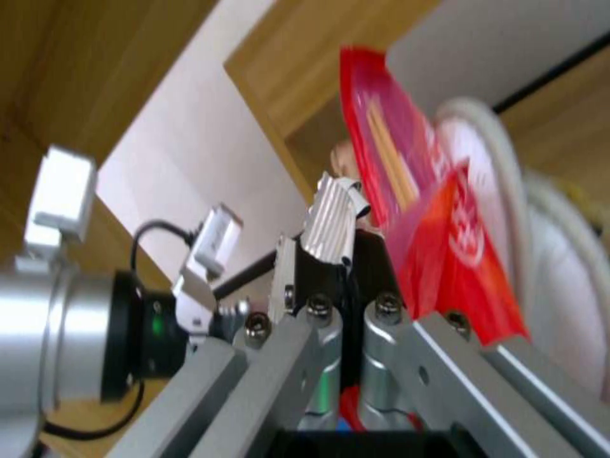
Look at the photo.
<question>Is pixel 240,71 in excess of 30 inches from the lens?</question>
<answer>Nope.</answer>
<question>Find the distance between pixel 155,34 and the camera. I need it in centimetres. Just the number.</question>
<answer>54.9</answer>
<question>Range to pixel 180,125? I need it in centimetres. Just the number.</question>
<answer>92.9</answer>
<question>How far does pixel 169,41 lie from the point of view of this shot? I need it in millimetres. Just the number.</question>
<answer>556</answer>
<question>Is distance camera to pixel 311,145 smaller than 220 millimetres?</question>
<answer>Nope.</answer>
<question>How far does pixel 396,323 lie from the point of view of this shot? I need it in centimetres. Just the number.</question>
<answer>9.8</answer>
